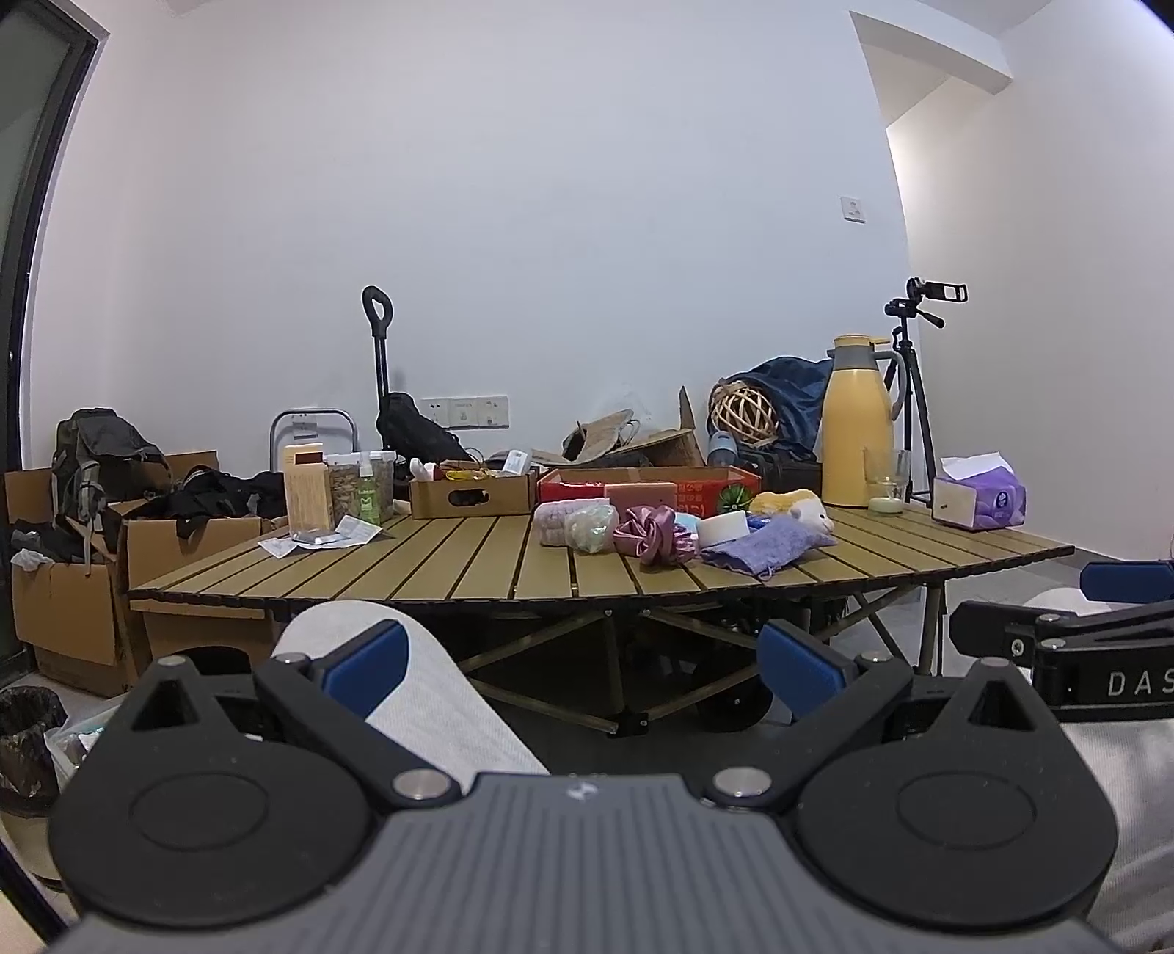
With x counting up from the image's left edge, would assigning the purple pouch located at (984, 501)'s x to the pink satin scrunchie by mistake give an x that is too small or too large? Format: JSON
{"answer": "too large"}
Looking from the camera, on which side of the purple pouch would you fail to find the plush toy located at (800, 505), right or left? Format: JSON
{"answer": "right"}
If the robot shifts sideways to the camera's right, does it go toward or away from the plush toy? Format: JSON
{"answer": "toward"}
